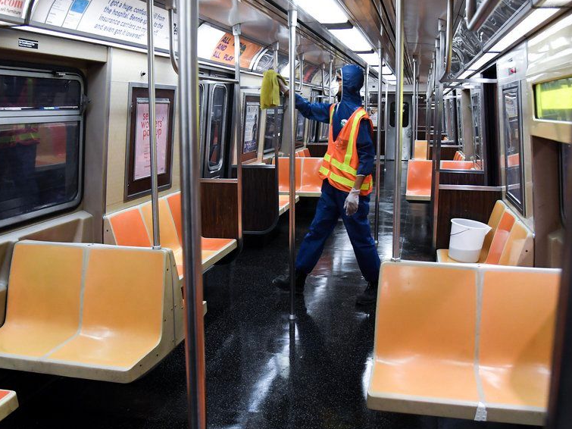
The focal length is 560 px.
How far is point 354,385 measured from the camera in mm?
3455

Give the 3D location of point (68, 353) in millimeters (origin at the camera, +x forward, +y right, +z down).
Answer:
(2851, -1132, 724)

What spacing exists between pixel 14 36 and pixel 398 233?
94.1 inches

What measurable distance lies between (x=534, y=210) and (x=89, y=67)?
3.28m

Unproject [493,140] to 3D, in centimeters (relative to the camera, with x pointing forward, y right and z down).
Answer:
(610, 223, -80)

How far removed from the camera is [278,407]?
3.16 m

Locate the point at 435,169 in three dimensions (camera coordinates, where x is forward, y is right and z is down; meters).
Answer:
(4.79, 1.26, -0.38)

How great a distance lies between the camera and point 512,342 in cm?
269

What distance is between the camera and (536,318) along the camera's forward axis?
267 cm

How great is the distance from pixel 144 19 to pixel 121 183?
4.25 ft

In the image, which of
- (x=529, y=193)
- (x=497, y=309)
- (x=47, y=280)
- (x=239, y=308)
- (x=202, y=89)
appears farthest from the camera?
(x=202, y=89)

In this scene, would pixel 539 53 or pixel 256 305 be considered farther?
pixel 256 305

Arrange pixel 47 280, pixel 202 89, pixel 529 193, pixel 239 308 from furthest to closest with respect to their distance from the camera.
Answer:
pixel 202 89 > pixel 239 308 > pixel 529 193 > pixel 47 280

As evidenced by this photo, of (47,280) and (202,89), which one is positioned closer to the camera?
(47,280)

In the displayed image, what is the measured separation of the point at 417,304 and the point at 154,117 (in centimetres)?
177

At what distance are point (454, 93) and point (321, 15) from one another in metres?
7.78

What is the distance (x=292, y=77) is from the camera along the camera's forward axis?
13.3 ft

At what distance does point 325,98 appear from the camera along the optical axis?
38.4ft

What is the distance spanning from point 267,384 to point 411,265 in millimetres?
1253

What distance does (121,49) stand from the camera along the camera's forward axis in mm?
4199

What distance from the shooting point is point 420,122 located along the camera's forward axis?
21506 millimetres

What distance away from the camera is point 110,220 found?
4.27 meters

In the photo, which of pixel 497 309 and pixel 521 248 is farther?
pixel 521 248
